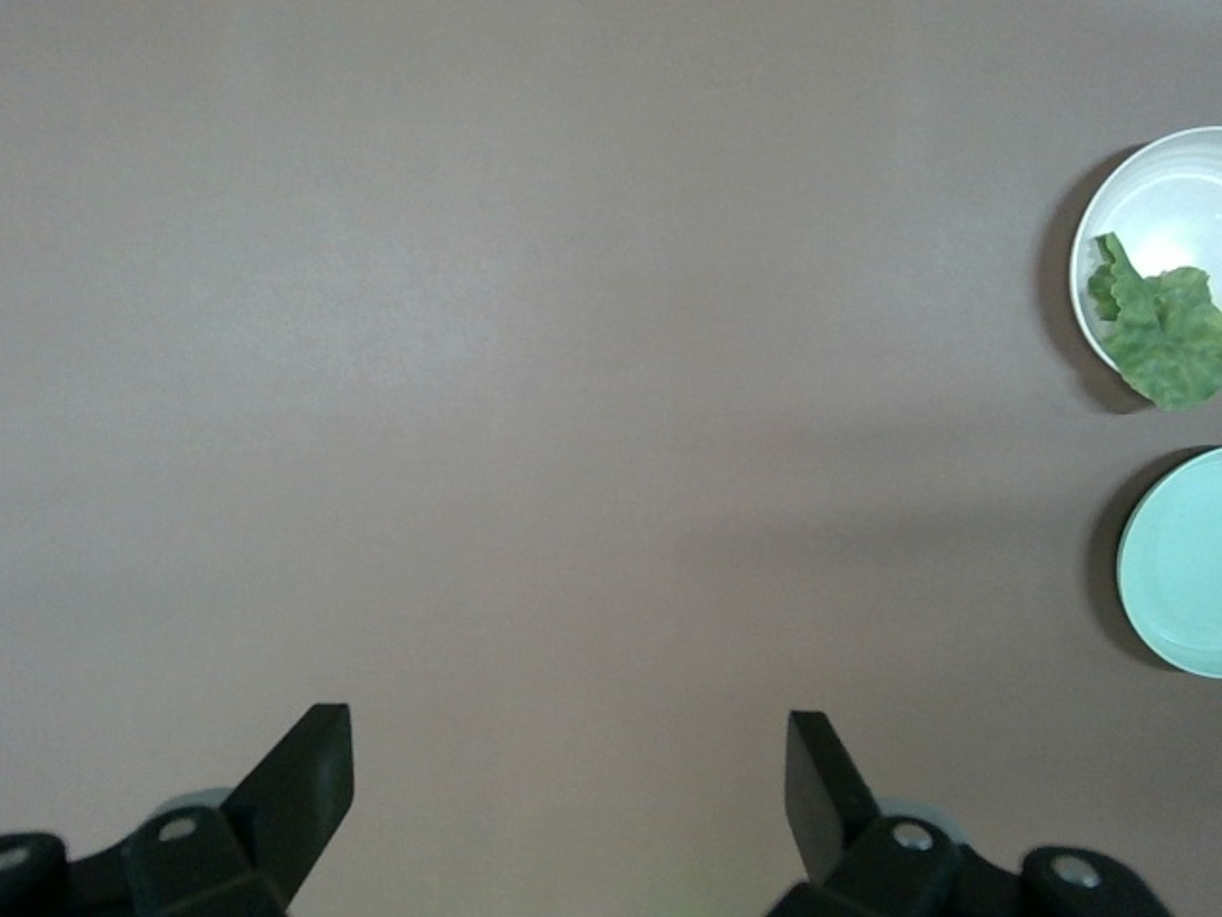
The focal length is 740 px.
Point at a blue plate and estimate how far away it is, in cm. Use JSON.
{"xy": [1169, 568], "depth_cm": 61.2}
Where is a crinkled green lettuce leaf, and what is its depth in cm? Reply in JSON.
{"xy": [1165, 342], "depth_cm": 58.1}
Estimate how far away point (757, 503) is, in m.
0.62
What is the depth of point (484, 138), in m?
0.58
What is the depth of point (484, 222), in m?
0.59
